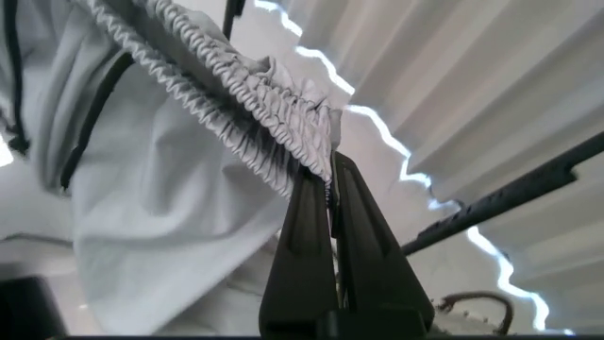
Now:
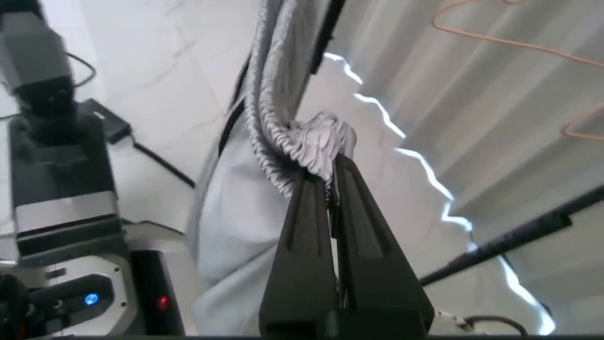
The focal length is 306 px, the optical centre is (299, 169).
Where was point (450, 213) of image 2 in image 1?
[408, 172]
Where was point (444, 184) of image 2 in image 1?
[399, 140]
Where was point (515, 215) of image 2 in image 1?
[475, 166]
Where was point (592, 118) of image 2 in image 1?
[553, 51]
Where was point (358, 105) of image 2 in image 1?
[300, 60]
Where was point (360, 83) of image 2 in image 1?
[300, 35]
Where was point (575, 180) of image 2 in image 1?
[535, 123]
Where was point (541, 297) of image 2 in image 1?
[500, 245]
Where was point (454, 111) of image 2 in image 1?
[405, 58]
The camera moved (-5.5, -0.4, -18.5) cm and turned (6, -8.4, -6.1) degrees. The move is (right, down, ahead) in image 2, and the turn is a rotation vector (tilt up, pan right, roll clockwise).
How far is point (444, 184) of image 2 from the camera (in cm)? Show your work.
In image 1: (399, 140)
Lens distortion: small
Without the rotation = (399, 140) rotated by (-6, 8.4, 6.1) degrees = (452, 185)
Parallax in x = 452 - 444 = 8 px, too small to triangulate
Estimated depth: about 152.3 cm
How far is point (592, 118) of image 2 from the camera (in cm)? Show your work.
In image 1: (553, 51)
Lens distortion: small
Without the rotation = (553, 51) rotated by (-6, 8.4, 6.1) degrees = (641, 105)
Parallax in x = 641 - 592 = 49 px
Pixels from centre = 641 - 299 = 342 px
Depth = (focal length * move right - pixels from centre * move ahead) / parallax = (306 * (-5.5) - 342 * (-18.5)) / 49 = (-1683 - (-6327)) / 49 = 4644 / 49 = 94.8 cm
